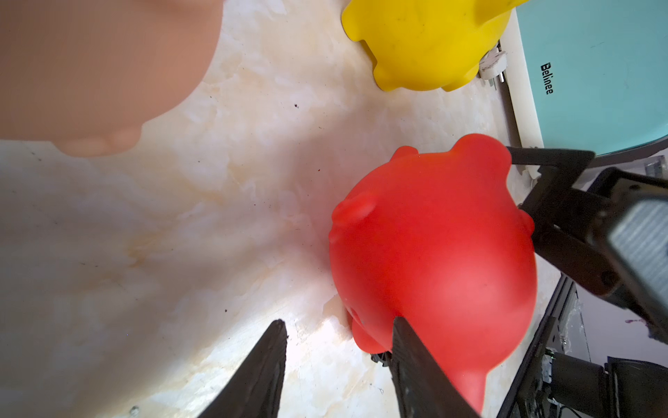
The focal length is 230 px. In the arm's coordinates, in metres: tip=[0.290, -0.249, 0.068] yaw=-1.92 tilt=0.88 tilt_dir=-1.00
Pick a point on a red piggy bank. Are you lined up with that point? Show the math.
Red piggy bank: pixel (432, 258)
Spot straight below the gripper: (280, 305)
Error right in the image ~ 0.026 m
Error up in the image ~ 0.028 m
Image right, in the arm's axes = (cos(yaw), sin(yaw)) = (cos(-1.92), sin(-1.92)) = (-0.342, -0.940)
Image up, in the arm's axes = (-sin(yaw), cos(yaw)) = (0.940, -0.342)
Move = error right * image right + error up * image up = 0.026 * (-0.342, -0.940) + 0.028 * (0.940, -0.342) = (0.017, -0.034) m
Goal = tip + move = (0.290, -0.249) + (0.017, -0.034) = (0.307, -0.283) m
Distance to move = sqrt(0.017**2 + (-0.034)**2) = 0.038 m
Lined up (within 0.02 m)? 0.038 >= 0.02, so no
